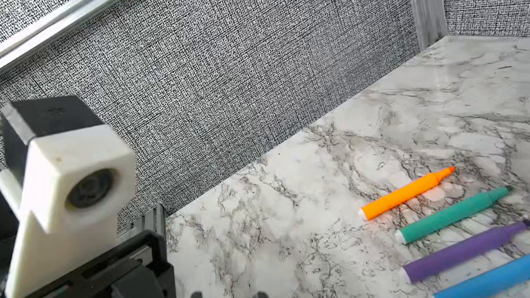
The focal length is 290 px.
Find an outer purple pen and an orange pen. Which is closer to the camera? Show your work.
Outer purple pen: at (490, 239), depth ≈ 26.4 cm
Orange pen: at (399, 196), depth ≈ 34.8 cm
Compare the depths: 26.4 < 34.8
Closer: outer purple pen
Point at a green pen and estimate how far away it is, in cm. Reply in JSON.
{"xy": [476, 204], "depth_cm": 29.5}
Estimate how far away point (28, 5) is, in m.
0.480
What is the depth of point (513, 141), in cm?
34.1
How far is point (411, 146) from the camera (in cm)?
41.5
